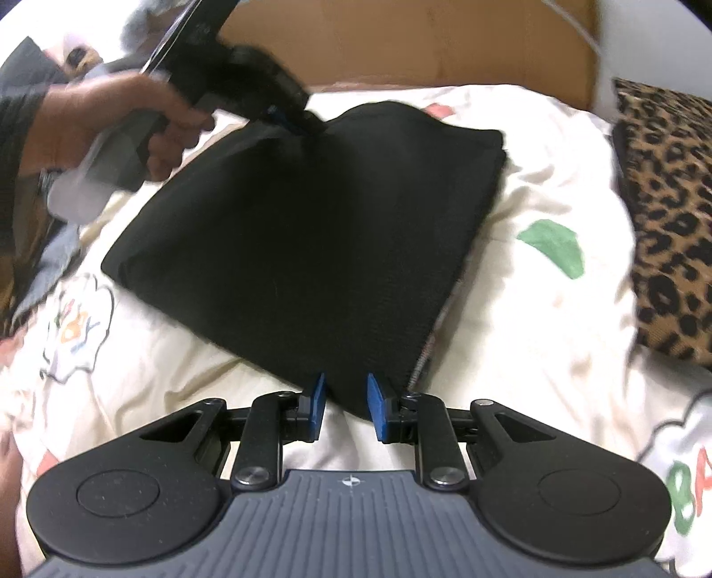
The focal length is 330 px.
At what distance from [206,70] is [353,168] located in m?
0.14

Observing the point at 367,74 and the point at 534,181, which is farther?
the point at 367,74

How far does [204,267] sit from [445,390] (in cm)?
18.2

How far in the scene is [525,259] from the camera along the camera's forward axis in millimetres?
195

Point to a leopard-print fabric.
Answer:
(668,214)

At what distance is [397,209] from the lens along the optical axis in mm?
203

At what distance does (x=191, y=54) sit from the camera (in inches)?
6.54

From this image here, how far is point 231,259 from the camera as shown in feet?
0.72

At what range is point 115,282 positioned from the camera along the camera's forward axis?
259 millimetres

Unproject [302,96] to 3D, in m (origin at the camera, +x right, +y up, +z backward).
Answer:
(-0.040, 0.165, -0.229)

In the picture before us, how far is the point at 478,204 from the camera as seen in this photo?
0.652ft

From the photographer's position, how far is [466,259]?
0.579ft

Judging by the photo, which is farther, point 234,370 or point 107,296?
point 107,296

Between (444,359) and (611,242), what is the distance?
0.484 ft

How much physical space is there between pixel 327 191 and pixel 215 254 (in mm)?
93

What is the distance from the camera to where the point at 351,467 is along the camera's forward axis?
0.14 m

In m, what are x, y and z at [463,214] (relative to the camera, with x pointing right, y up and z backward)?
(0.070, 0.054, -0.194)

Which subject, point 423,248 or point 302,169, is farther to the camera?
point 302,169
